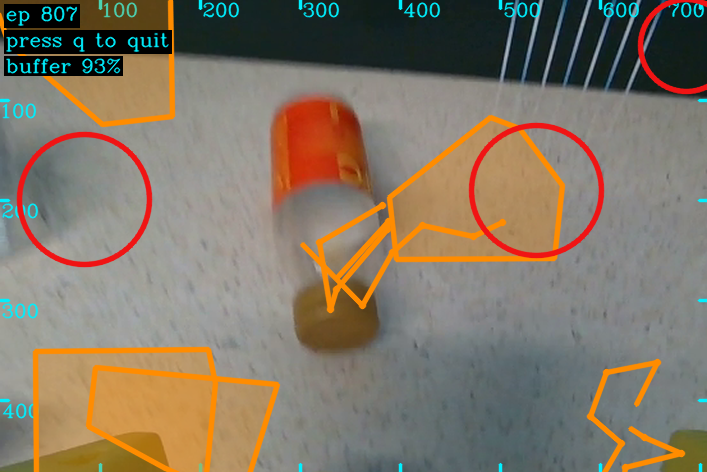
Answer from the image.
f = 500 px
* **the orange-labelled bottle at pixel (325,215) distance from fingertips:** 7 inches
